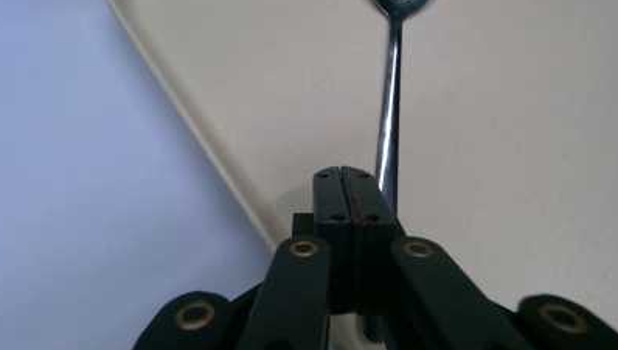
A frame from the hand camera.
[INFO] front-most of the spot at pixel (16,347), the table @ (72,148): The spot at pixel (16,347)
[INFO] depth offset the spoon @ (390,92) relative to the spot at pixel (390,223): 6.6 centimetres
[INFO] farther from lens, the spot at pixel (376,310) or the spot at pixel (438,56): The spot at pixel (438,56)
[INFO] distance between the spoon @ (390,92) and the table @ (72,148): 13.1 centimetres
